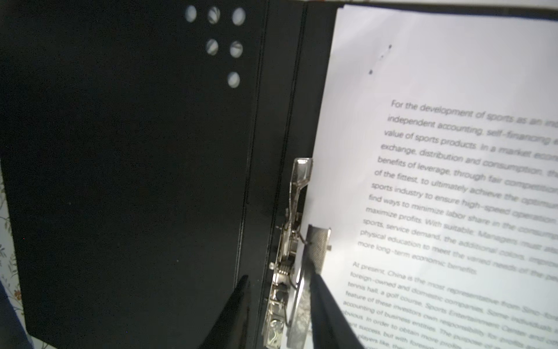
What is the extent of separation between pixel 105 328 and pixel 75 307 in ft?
0.117

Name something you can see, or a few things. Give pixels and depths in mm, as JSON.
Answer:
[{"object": "clamp", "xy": [288, 236], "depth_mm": 123}]

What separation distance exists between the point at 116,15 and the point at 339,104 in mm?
150

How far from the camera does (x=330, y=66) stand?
10.2 cm

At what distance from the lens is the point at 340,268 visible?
0.390ft

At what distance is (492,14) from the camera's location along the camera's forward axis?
0.275 ft

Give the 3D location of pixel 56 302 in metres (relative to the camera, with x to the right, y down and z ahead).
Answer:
(-0.220, 0.117, 0.193)

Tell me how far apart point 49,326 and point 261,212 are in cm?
27.3

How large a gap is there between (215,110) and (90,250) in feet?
0.538

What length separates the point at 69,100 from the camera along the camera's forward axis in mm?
146

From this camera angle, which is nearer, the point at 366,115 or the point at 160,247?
the point at 366,115

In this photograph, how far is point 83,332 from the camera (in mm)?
192

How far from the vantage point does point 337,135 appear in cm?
10.7

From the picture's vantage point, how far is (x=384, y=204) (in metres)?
0.107

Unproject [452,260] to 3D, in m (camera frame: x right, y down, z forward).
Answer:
(0.092, 0.042, 0.104)

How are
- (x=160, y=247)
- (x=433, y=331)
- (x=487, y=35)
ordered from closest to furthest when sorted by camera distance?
(x=487, y=35) < (x=433, y=331) < (x=160, y=247)

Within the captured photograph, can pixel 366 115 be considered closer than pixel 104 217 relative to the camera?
Yes

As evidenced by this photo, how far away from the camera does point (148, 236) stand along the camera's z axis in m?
0.150
